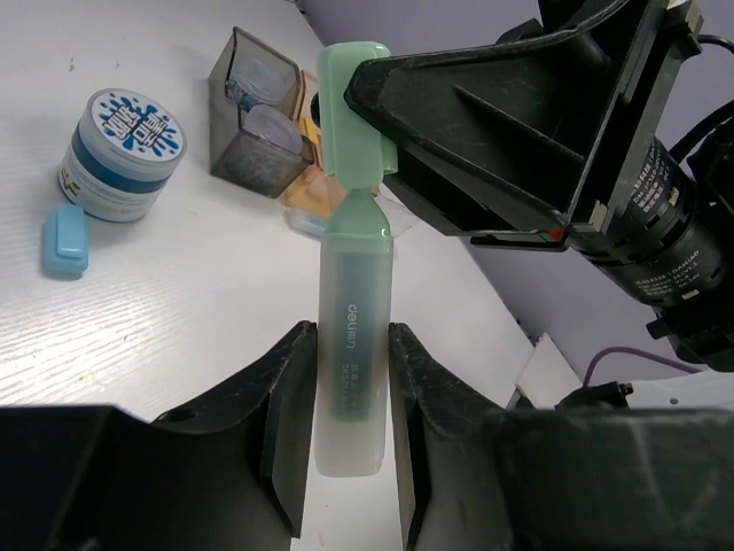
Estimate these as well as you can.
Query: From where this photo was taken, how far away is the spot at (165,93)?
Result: 0.430m
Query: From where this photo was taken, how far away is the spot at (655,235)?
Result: 0.187m
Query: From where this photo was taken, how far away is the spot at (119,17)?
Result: 0.440m
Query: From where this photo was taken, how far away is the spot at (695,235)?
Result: 0.195m
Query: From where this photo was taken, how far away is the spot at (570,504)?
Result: 0.030m
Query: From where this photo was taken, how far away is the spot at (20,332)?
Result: 0.251m
